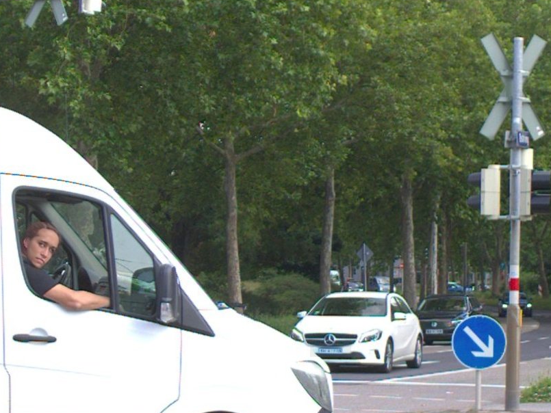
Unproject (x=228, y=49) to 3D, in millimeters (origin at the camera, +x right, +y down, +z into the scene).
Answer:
(-1016, -3415, 51542)

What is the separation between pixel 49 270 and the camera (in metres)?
14.8

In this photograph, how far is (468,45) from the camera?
6209cm

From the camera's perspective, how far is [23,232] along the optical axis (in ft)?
44.1

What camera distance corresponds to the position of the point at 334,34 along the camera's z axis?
1963 inches

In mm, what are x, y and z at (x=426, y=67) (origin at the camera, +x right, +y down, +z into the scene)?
(3979, -3644, 62209)

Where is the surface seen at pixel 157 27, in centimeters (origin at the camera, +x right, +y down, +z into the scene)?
(-269, -406, 5362)

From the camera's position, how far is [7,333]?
1322cm

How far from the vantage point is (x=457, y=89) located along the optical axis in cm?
7128

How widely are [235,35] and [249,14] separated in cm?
207

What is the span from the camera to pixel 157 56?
170 ft

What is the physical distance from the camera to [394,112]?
208ft

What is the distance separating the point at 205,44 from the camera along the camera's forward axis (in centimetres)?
4894
